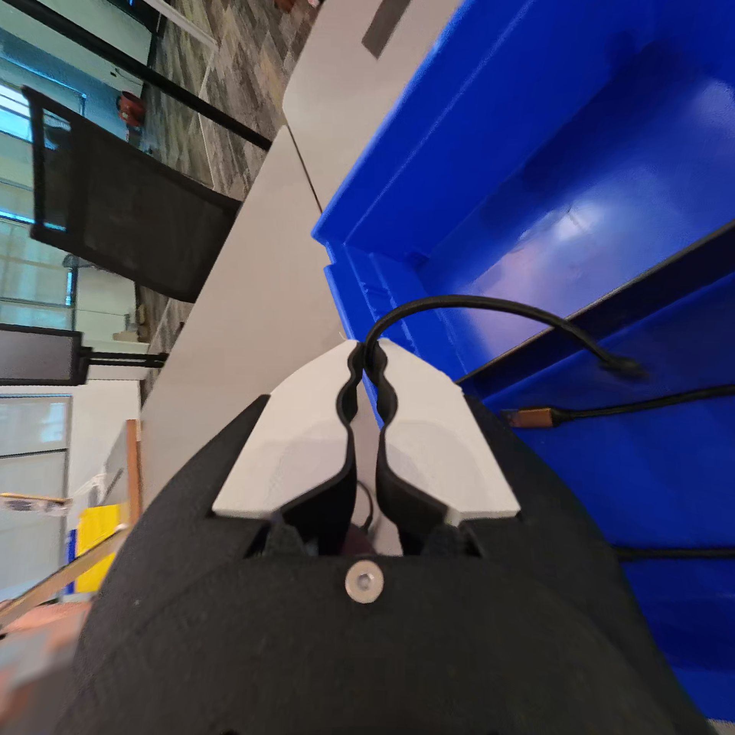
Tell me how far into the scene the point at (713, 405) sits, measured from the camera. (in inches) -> ~5.9 inches
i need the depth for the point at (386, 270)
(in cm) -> ~24.9 centimetres
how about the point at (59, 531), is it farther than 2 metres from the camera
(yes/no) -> yes
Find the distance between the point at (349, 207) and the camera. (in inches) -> ~8.3 inches
